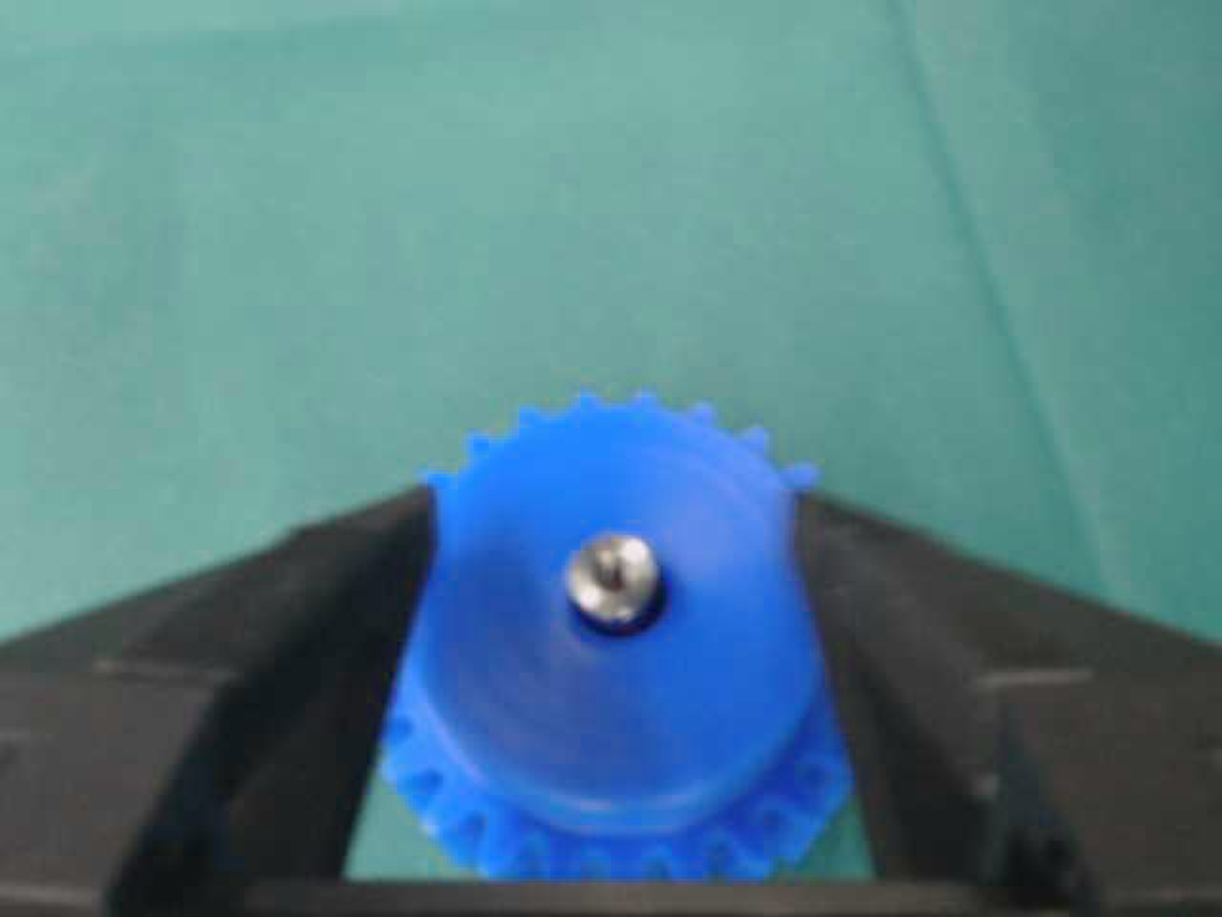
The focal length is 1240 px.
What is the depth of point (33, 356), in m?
0.24
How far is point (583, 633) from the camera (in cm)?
16.7
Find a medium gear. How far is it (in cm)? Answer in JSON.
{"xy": [615, 660], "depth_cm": 16.5}
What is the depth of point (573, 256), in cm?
24.7
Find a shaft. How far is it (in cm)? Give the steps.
Pixel: (611, 575)
Opposite edges: (613, 535), (613, 631)
Size in the image = 631 − 535 = 96 px
True size ≈ 1.3 cm
Distance from the camera = focal length × true size ÷ size in the image = 1240 × 1.3 ÷ 96 = 16.8 cm
